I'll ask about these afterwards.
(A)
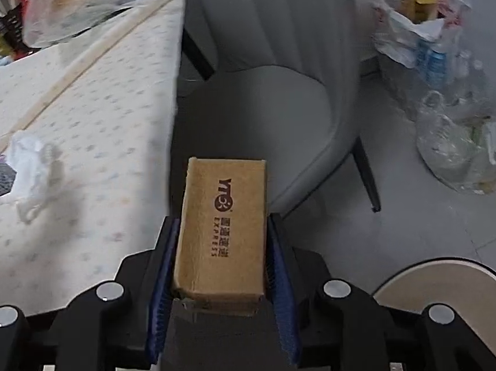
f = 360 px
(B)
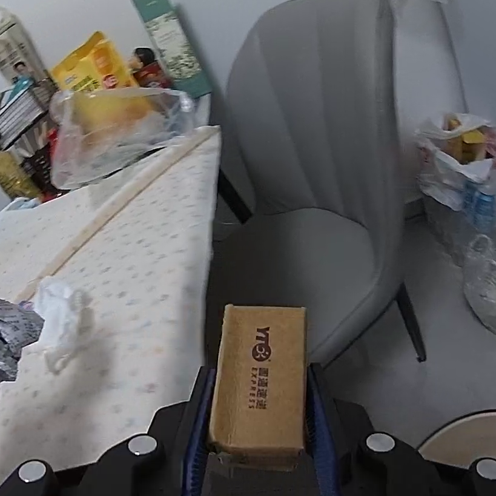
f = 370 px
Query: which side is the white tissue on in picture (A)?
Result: Left
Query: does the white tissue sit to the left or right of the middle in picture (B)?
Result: Left
